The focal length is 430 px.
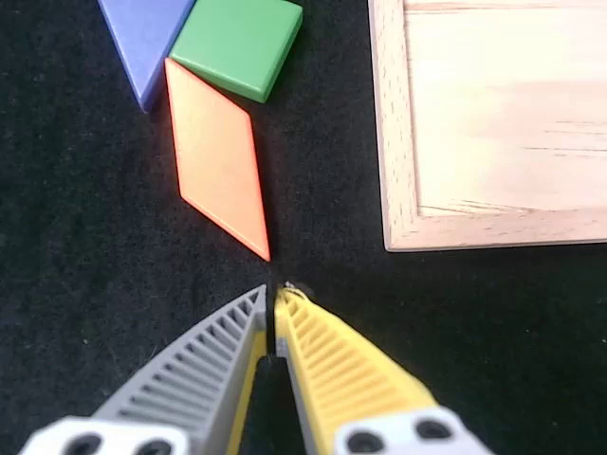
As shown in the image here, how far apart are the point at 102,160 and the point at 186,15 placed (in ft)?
0.181

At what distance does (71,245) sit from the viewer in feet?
0.456

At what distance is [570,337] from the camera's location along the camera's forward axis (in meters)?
0.133

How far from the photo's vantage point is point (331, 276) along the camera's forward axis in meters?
0.136

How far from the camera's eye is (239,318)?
0.110m

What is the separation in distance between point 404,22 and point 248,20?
0.174 ft

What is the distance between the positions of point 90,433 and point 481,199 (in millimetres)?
121

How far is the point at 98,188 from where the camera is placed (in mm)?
141

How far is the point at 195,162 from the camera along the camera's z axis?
13.4 cm

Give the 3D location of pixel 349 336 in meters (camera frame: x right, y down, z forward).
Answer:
(0.013, 0.027, 0.102)

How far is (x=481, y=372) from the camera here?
0.434 ft

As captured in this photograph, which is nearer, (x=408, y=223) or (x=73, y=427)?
(x=73, y=427)

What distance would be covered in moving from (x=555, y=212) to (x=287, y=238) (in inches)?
3.31

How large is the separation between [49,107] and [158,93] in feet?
0.121

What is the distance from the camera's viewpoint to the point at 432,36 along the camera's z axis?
0.143m

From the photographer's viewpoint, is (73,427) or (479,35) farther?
(479,35)

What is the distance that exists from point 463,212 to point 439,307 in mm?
31

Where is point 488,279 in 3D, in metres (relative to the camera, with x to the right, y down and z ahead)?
(0.061, 0.018, 0.136)

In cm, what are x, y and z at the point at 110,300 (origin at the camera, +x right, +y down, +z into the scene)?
(-5.8, 2.5, 13.7)

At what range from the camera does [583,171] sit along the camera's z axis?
137mm
